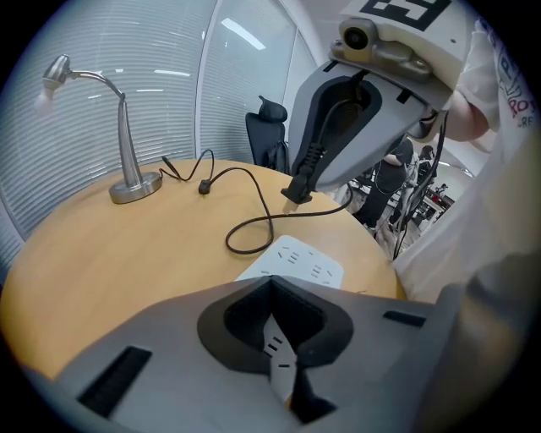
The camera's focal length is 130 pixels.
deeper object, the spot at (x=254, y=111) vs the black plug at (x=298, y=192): the spot at (x=254, y=111)
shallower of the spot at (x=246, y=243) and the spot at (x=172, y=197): the spot at (x=246, y=243)
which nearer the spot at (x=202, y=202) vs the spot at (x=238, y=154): the spot at (x=202, y=202)
